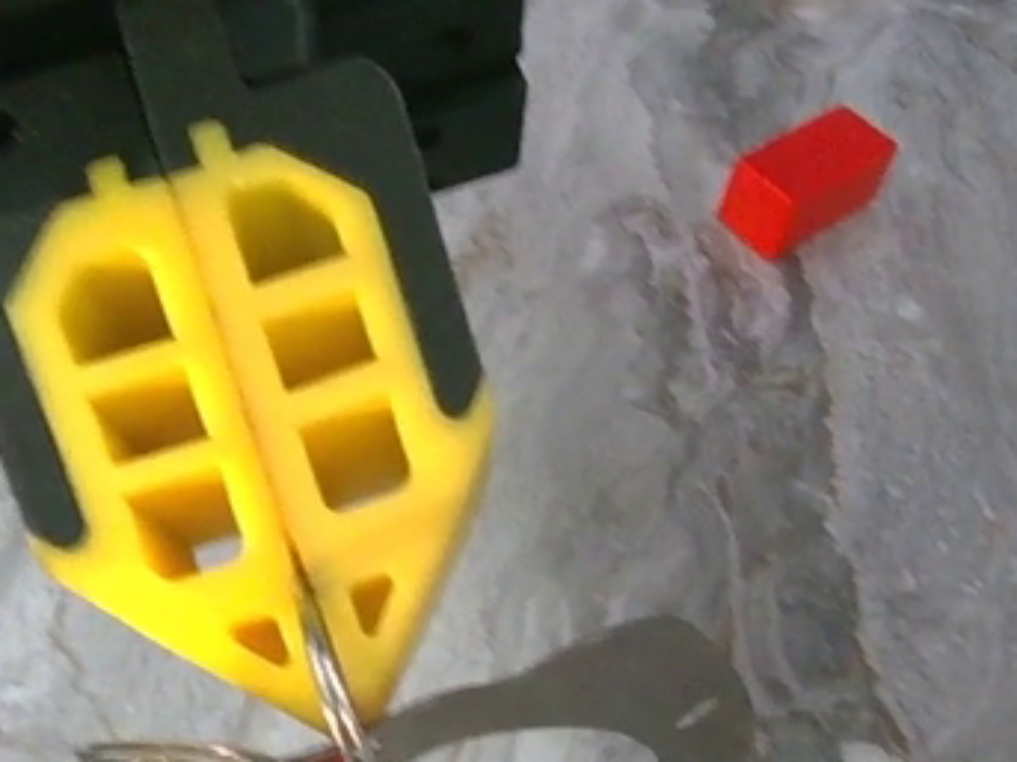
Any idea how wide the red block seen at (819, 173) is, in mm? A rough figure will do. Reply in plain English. The red block seen at (819, 173) has a width of 36 mm.
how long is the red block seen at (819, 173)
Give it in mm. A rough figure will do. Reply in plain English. In real life, the red block seen at (819, 173) is about 67 mm long.
